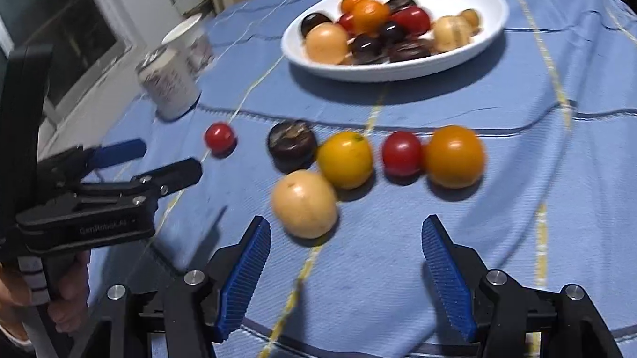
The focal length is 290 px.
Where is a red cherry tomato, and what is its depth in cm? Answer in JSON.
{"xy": [401, 150], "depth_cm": 17.6}
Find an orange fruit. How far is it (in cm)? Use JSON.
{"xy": [453, 154], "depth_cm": 15.3}
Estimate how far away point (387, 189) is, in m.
0.186
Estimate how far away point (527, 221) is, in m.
0.134
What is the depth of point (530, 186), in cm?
14.6
